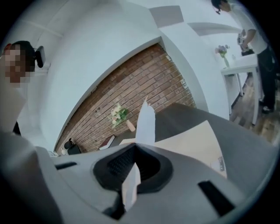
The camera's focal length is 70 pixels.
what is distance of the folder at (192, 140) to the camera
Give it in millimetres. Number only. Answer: 191
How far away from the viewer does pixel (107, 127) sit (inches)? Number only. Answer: 33.9
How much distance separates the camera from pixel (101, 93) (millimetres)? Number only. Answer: 753
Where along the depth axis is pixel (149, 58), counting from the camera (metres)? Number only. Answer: 0.605
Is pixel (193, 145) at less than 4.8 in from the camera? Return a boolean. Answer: false
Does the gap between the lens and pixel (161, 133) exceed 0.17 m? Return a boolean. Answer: true
